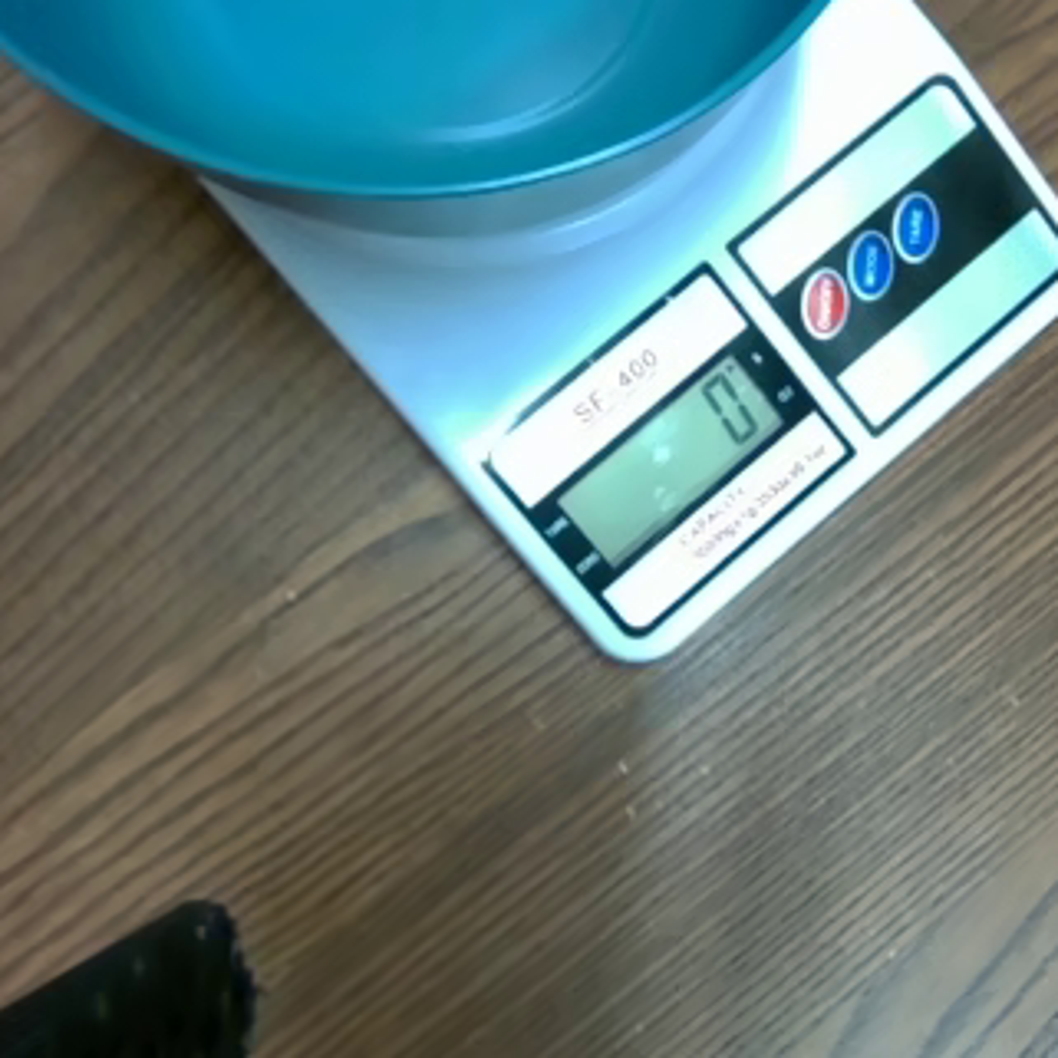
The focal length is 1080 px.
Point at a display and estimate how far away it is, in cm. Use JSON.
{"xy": [720, 420], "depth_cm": 24.2}
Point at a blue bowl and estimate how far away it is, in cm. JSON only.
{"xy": [318, 90], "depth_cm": 21.3}
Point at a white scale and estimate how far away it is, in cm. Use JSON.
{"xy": [667, 357], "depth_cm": 23.9}
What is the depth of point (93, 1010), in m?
0.073
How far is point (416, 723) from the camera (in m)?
0.250
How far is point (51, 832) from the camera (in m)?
0.241
